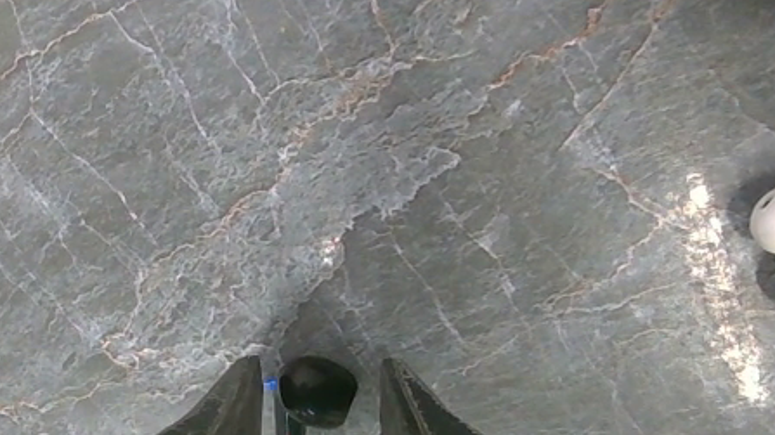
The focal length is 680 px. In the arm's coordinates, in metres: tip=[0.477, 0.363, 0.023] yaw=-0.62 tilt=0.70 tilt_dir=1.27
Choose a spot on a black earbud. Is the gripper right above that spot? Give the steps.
Black earbud: at (314, 389)
Going straight down, the gripper lands at: (321, 374)
Error right in the image ≈ -0.001 m
Error up in the image ≈ -0.003 m
Image right, in the arm's axes = (cos(yaw), sin(yaw)) = (cos(-0.62), sin(-0.62)) = (0.814, -0.581)
Image up, in the arm's axes = (-sin(yaw), cos(yaw)) = (0.581, 0.814)
Move = error right × image right + error up × image up = -0.001 × (0.814, -0.581) + (-0.003) × (0.581, 0.814) = (-0.003, -0.002) m
Goal = tip + move = (0.477, 0.363) + (-0.003, -0.002) = (0.474, 0.361) m
Distance to move = √((-0.003)² + (-0.002)²) = 0.004 m
Lined up (within 0.02 m)? 0.004 < 0.02, so yes
